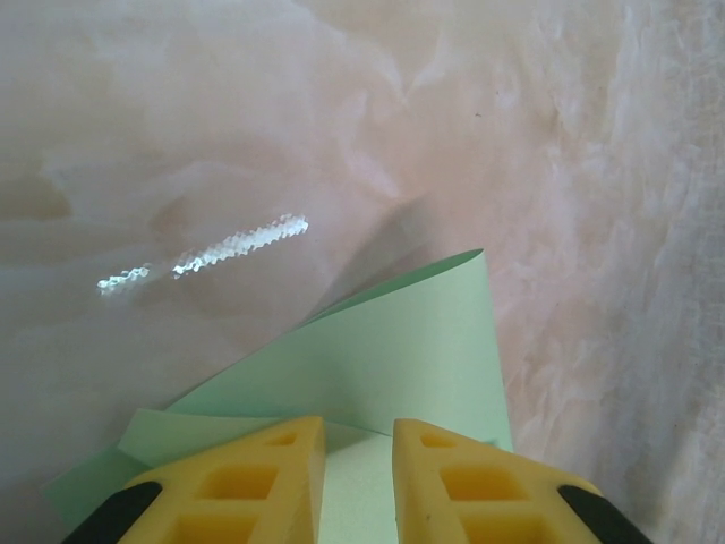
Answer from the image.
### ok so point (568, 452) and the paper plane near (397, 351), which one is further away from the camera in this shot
Point (568, 452)

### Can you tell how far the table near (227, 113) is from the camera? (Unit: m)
0.083m

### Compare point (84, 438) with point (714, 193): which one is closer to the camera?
Point (84, 438)

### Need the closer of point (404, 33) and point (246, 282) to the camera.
Point (246, 282)

